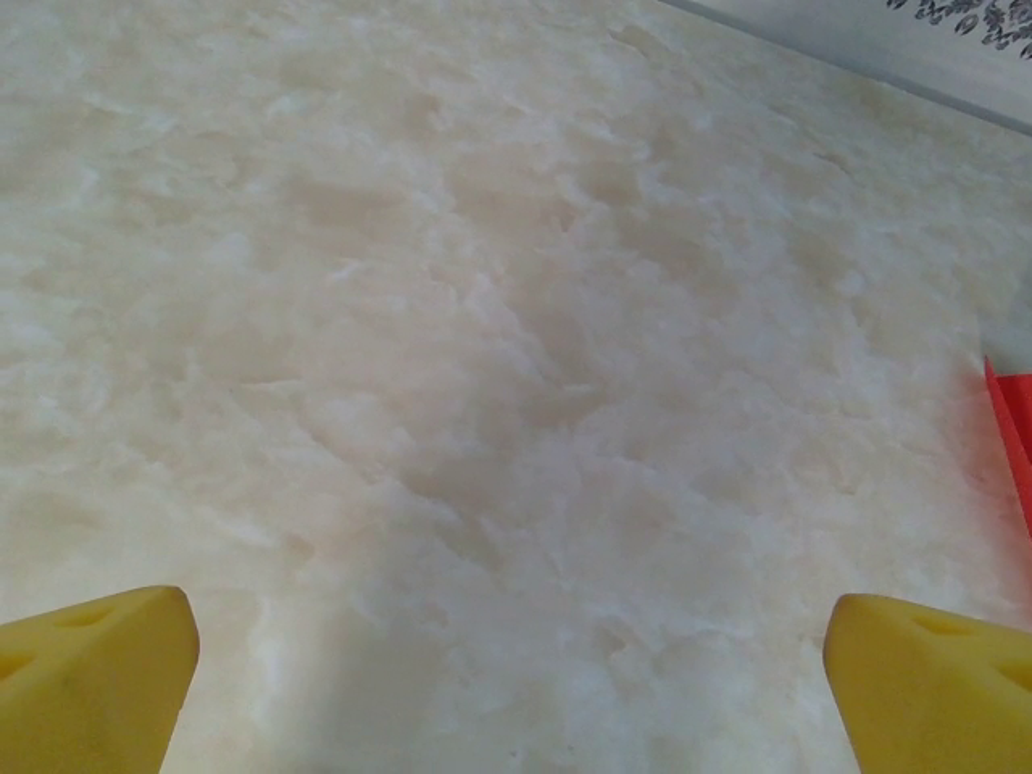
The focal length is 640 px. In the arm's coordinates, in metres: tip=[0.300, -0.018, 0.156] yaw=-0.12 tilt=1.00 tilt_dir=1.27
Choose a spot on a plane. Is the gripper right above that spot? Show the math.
Plane: pixel (1015, 432)
Going straight down, the gripper lands at: (390, 693)
Offset right in the image ~ 0.309 m
Offset up in the image ~ 0.130 m
Image right, in the arm's axes = (cos(yaw), sin(yaw)) = (cos(-0.12), sin(-0.12)) = (0.993, -0.120)
Image up, in the arm's axes = (-sin(yaw), cos(yaw)) = (0.120, 0.993)
Move = offset right * image right + offset up * image up = 0.309 * (0.993, -0.120) + 0.130 * (0.120, 0.993) = (0.322, 0.092) m
Goal = tip + move = (0.300, -0.018) + (0.322, 0.092) = (0.622, 0.074) m
Distance to move = sqrt(0.322**2 + 0.092**2) = 0.335 m
Lined up (within 0.02 m)? 0.335 >= 0.02, so no
